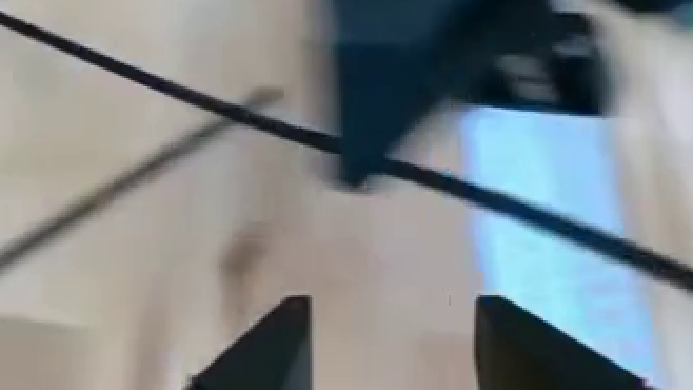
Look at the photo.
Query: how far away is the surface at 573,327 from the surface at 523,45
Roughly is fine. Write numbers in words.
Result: Nine inches
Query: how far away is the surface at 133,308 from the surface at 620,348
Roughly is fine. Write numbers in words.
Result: Ten inches
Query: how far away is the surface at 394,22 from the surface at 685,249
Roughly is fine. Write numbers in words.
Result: Fourteen inches
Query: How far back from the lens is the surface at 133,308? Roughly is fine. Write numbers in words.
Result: Ten inches
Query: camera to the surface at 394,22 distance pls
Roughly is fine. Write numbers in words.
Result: Six inches
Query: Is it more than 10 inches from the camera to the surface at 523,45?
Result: No
